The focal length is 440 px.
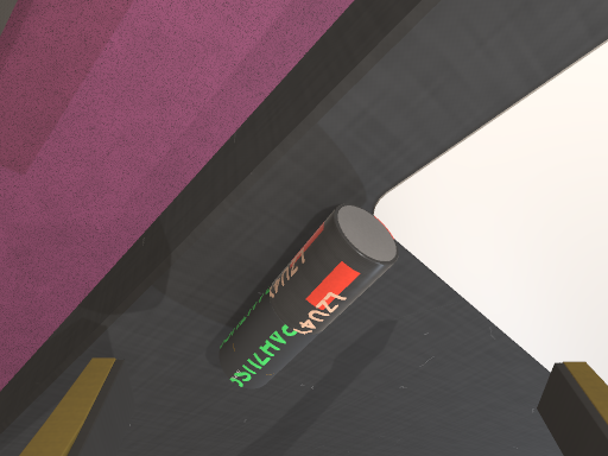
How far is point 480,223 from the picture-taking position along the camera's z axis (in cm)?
13.5

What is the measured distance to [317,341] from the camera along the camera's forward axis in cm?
17.3

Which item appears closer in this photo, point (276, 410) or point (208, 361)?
point (208, 361)

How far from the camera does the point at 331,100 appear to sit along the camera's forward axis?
0.10m

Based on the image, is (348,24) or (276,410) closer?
(348,24)

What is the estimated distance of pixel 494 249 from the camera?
0.477 feet

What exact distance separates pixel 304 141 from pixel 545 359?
182mm

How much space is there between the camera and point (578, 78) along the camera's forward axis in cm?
10.3

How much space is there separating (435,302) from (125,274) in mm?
112

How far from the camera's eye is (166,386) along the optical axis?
0.18m

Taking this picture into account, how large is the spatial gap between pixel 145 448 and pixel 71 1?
0.70 m

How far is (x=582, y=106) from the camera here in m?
0.11

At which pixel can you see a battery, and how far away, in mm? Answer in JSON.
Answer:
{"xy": [309, 295], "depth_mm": 117}

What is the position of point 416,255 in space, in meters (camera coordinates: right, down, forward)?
(0.036, 0.009, 0.142)

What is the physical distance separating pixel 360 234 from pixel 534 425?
26.0 centimetres

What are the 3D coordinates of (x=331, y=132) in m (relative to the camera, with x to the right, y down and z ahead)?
(0.007, -0.023, 0.104)

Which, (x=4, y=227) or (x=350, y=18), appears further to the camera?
(x=4, y=227)

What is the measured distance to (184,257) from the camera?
0.419 ft
